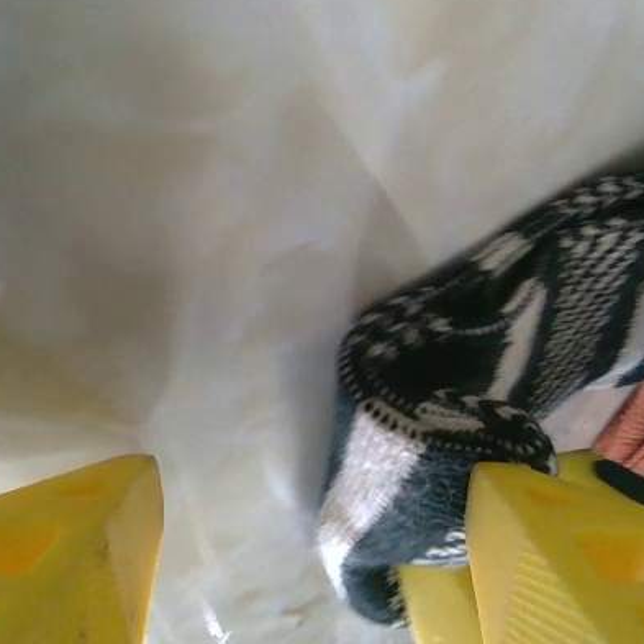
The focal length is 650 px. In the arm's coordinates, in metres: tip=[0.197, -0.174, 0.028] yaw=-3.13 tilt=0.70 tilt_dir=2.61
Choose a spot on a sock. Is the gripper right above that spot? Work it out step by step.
Sock: at (595, 287)
Where the gripper would land: (257, 411)
Gap right in the image ≈ 0.071 m
Gap up in the image ≈ -0.005 m, ignoring height (the point only appears above the landing spot because of the viewpoint)
Image right, in the arm's axes = (cos(yaw), sin(yaw)) = (cos(-3.13), sin(-3.13)) = (-1.000, -0.012)
Image up, in the arm's axes = (-sin(yaw), cos(yaw)) = (0.012, -1.000)
Move = gap right × image right + gap up × image up = 0.071 × (-1.000, -0.012) + (-0.005) × (0.012, -1.000) = (-0.071, 0.004) m
Target = tip + move = (0.197, -0.174) + (-0.071, 0.004) = (0.126, -0.170) m
Length of the move = √((-0.071)² + 0.004²) = 0.071 m
Lined up (within 0.02 m)? 0.071 ≥ 0.02, so no
